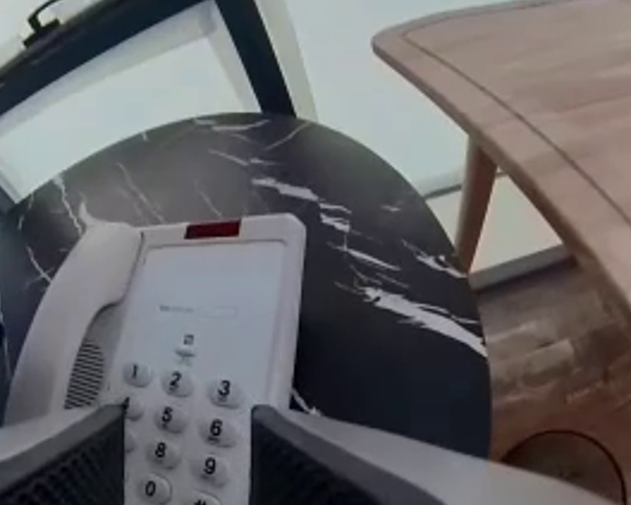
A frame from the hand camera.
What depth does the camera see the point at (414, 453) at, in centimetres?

8.5 centimetres

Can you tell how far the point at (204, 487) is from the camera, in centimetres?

14.6 centimetres

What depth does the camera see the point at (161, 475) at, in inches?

5.9 inches

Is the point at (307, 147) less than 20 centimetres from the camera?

no

